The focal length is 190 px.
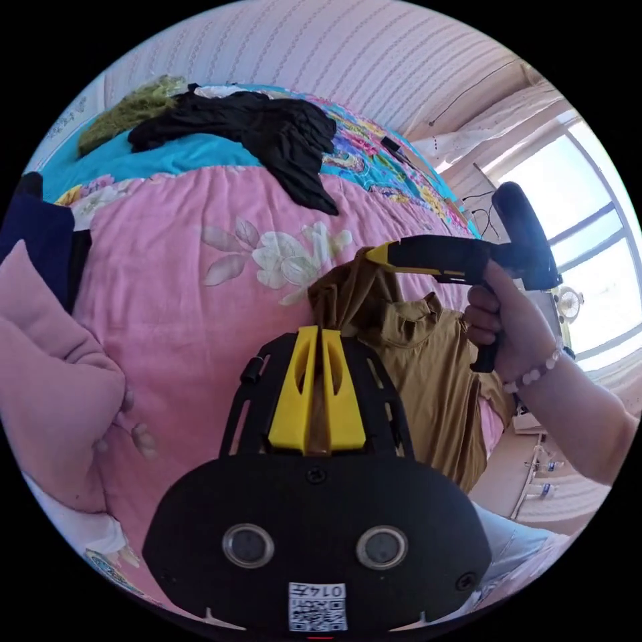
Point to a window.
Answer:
(574, 221)

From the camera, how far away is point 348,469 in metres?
0.047

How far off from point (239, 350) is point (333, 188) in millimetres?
356

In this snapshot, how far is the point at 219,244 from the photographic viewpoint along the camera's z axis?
202 mm

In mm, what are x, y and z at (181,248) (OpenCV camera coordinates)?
(-171, -96, 179)

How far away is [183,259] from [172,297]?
5.0cm

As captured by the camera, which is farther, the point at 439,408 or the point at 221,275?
the point at 439,408

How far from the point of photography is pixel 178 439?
13.4 cm

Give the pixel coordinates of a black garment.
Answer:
[273,134]

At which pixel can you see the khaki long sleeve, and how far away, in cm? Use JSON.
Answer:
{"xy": [435, 374], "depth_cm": 32.0}

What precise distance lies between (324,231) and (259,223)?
10.3cm

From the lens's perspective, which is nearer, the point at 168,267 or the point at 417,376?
the point at 168,267

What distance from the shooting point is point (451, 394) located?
325mm

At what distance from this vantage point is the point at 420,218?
1.579 feet

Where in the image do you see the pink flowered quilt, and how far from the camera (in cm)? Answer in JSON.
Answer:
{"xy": [174, 280], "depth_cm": 16.8}

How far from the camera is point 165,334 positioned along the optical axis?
154mm

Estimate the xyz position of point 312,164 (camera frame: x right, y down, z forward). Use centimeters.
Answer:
(-2.2, -35.2, 31.8)

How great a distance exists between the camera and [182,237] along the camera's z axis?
0.182 m

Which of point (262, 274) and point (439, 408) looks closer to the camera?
point (262, 274)

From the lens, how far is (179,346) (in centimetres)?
15.8

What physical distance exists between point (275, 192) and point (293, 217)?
0.218 feet
